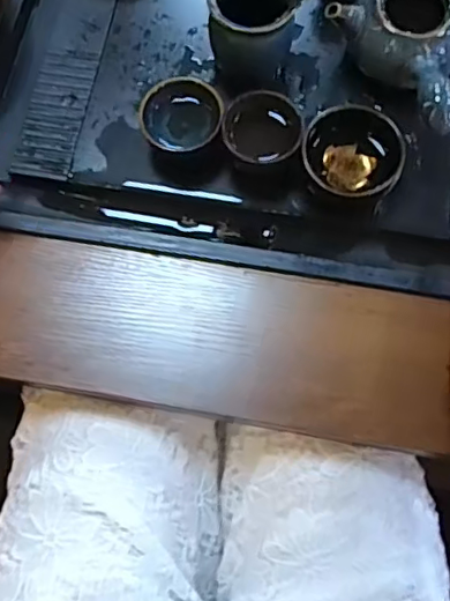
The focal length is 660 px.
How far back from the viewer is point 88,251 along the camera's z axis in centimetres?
49.3

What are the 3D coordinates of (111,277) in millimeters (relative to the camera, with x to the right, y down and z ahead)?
(-85, -18, 492)

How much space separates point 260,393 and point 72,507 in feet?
0.509

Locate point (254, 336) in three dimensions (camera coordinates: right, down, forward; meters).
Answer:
(0.021, 0.025, 0.487)

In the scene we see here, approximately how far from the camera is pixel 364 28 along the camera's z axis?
19.53 inches

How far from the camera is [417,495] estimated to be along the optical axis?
514 millimetres

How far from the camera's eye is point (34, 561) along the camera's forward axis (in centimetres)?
48.3

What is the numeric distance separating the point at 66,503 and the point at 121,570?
61mm

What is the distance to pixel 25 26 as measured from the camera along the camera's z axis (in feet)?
1.863

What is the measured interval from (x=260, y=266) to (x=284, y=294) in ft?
0.088

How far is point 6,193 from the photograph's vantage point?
52.6 centimetres

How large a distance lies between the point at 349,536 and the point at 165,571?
0.453ft

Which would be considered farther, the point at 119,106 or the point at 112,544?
the point at 119,106

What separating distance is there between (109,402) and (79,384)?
0.101 ft

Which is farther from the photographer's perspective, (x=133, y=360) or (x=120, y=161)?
(x=120, y=161)

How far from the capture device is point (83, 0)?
57.1 centimetres

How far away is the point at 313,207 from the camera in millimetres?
529

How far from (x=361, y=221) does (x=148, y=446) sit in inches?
9.38

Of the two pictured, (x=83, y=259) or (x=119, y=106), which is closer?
(x=83, y=259)

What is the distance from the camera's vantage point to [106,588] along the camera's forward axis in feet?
1.599

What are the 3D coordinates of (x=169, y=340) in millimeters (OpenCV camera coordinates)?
(-41, 27, 488)
